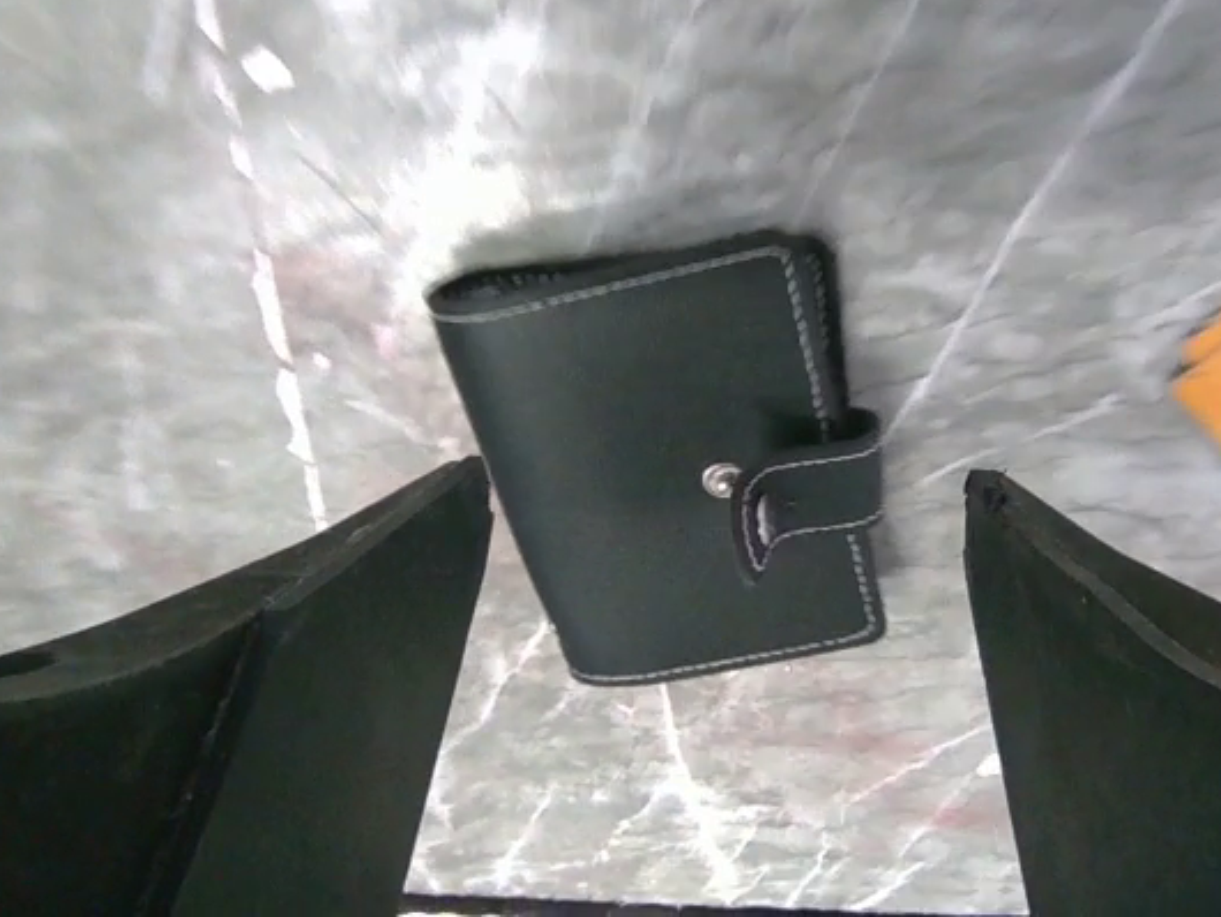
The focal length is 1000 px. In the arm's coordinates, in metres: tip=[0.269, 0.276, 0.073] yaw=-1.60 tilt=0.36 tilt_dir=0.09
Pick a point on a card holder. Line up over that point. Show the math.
Card holder: pixel (680, 450)
Spot straight below the gripper: (738, 342)
Gap right in the picture ≈ -0.012 m
Gap up in the picture ≈ -0.024 m
Picture right, in the arm's axes = (cos(yaw), sin(yaw)) = (cos(-1.60), sin(-1.60)) = (-0.029, -1.000)
Picture up, in the arm's axes = (-sin(yaw), cos(yaw)) = (1.000, -0.029)
Move = gap right × picture right + gap up × picture up = -0.012 × (-0.029, -1.000) + (-0.024) × (1.000, -0.029) = (-0.024, 0.013) m
Target = tip + move = (0.269, 0.276) + (-0.024, 0.013) = (0.245, 0.289) m
Length of the move = √((-0.024)² + 0.013²) = 0.027 m
Already lined up (within 0.02 m)? 0.027 ≥ 0.02, so no
